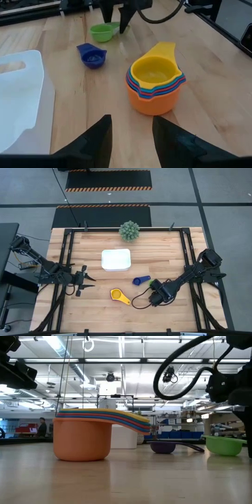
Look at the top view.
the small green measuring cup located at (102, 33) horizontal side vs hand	left
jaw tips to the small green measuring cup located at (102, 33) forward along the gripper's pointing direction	349 mm
